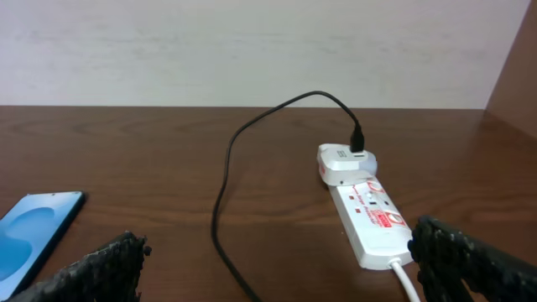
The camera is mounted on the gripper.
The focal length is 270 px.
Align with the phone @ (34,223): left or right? left
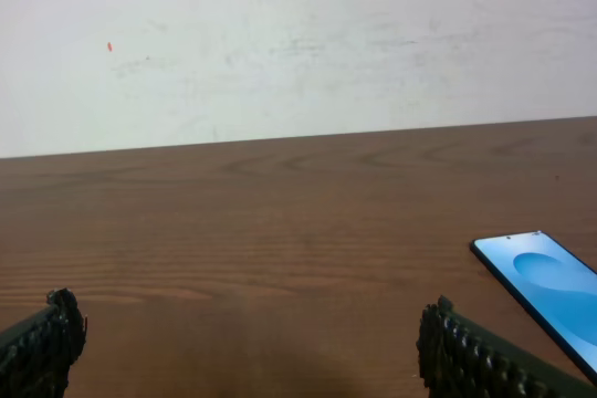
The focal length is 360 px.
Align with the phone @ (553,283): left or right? right
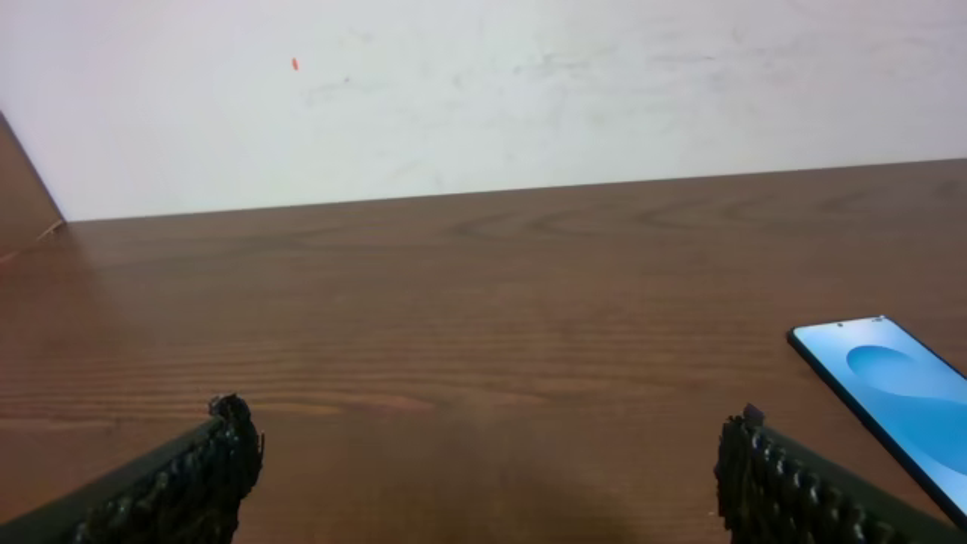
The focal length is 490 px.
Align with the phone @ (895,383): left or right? right
